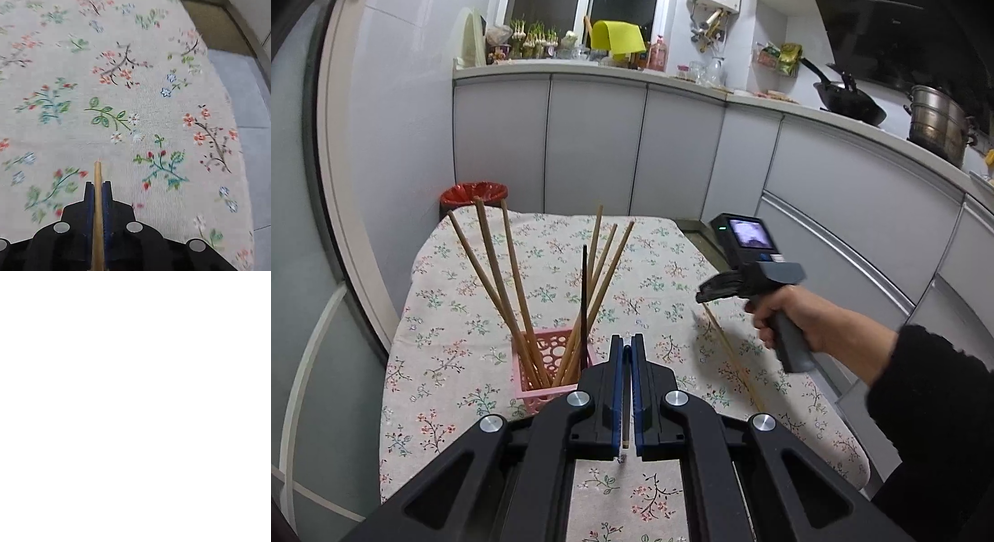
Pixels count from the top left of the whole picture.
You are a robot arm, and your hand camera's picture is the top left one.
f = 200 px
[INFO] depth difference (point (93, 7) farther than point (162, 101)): 5 cm
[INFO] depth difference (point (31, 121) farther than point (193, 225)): 2 cm
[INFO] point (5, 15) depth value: 21 cm
